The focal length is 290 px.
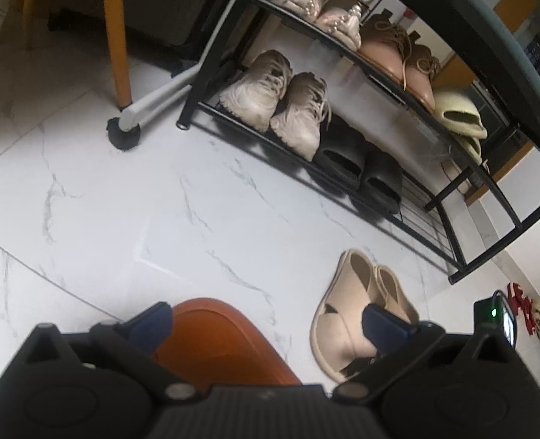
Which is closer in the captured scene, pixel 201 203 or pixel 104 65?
pixel 201 203

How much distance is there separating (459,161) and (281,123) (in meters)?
1.629

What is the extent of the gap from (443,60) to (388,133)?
1822mm

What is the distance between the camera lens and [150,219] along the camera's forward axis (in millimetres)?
359

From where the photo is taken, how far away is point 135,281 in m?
0.297

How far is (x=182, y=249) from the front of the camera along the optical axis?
0.357 m

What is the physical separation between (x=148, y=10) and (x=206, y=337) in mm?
662

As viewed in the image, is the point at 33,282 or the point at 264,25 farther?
the point at 264,25

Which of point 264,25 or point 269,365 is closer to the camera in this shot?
point 269,365

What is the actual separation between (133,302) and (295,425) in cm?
28.3

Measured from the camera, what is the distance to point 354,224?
0.607m

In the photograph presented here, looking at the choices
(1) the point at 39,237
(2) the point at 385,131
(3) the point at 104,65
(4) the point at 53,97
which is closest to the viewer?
(1) the point at 39,237

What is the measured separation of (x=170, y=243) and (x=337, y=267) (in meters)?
0.281

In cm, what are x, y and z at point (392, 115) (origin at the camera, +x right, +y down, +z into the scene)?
(85.2, -73.4, 183.4)

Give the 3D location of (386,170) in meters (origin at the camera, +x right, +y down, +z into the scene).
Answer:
(0.266, -0.115, 0.628)

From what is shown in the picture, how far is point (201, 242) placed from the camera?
0.379m

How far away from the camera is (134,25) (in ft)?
1.685

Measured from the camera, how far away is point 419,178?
1169 millimetres

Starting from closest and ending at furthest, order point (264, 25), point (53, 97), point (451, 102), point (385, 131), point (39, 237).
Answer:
point (39, 237) < point (53, 97) < point (451, 102) < point (264, 25) < point (385, 131)

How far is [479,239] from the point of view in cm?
125.3

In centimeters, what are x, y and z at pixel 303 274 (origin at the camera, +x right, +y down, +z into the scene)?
(5.2, 8.3, 43.8)

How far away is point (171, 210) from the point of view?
0.385 meters

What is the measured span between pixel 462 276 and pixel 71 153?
3.057 feet
